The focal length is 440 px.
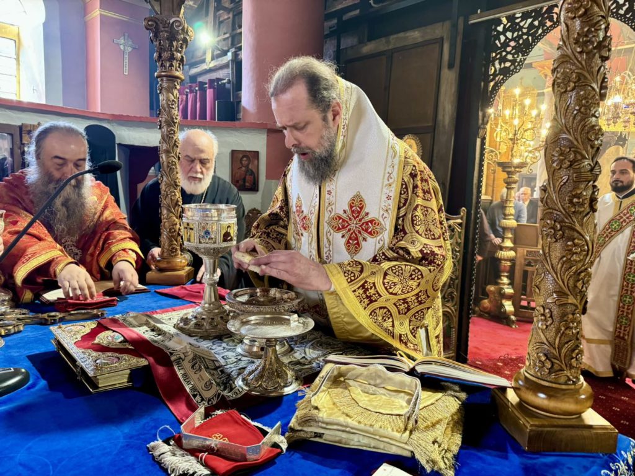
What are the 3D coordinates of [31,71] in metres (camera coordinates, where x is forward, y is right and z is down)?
(8.54, -5.52, -3.22)

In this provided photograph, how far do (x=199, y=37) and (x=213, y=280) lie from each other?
25.7 ft

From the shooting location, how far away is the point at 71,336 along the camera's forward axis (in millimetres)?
1681

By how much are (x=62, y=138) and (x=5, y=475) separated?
2.44m

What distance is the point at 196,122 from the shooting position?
168 inches

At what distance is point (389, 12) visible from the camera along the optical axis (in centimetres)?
545

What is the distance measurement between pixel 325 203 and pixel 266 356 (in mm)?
994

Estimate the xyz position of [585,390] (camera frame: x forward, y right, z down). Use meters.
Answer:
(1.19, 0.72, 0.41)

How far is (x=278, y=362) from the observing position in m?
1.44

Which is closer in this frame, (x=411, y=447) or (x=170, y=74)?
(x=411, y=447)

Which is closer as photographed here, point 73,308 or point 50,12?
point 73,308

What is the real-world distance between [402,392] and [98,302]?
182 cm

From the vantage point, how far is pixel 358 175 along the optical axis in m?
2.12

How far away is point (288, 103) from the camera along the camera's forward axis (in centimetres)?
205

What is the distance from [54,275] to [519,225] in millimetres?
6064

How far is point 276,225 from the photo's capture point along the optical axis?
2479 mm

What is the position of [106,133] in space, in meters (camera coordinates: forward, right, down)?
(3.58, -1.71, -0.85)

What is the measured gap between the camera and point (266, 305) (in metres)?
1.64

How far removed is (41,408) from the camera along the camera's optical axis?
4.28ft

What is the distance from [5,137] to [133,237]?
3.28 ft

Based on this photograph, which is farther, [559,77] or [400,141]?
[400,141]

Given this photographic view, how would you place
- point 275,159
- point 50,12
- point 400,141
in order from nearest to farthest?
point 400,141, point 275,159, point 50,12

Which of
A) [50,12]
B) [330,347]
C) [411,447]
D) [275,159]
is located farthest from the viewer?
[50,12]
